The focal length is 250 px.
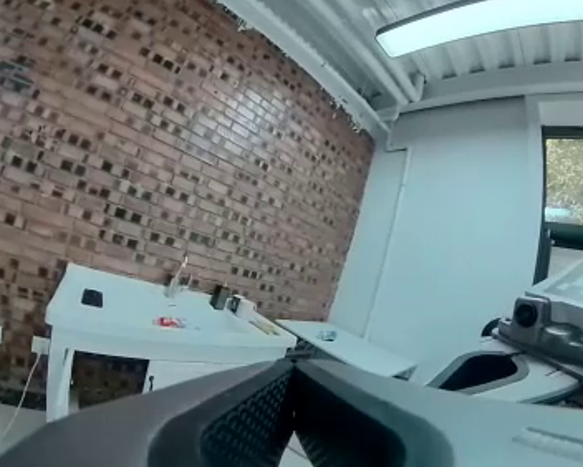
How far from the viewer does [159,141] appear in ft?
3.73

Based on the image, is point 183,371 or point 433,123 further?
point 433,123

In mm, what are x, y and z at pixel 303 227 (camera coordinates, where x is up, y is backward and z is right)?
(43, -1796, 90)

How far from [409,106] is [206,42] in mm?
1714

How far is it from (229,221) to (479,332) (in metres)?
1.66

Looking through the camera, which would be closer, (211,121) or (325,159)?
(211,121)

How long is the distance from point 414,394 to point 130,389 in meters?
1.63

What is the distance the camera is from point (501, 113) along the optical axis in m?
1.46

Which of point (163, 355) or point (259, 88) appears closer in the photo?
point (163, 355)

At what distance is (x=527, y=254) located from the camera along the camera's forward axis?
115.9 cm

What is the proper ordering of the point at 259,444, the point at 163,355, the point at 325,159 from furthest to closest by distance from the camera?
1. the point at 325,159
2. the point at 163,355
3. the point at 259,444

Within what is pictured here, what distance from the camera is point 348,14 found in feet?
4.52

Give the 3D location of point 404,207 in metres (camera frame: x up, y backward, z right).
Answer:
(0.208, -1.869, 0.896)

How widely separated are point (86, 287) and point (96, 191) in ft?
1.44

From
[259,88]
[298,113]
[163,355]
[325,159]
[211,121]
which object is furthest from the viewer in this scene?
[325,159]

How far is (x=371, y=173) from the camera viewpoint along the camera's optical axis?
2219 mm

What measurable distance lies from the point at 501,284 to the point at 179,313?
5.981ft

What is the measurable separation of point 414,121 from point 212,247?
6.570 feet

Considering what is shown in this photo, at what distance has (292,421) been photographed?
97mm

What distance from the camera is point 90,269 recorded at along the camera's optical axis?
3.244 ft

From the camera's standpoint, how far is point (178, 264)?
4.138 ft

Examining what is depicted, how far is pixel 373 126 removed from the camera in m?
2.15

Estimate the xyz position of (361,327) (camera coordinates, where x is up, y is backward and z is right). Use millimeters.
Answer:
(-727, -1821, 546)
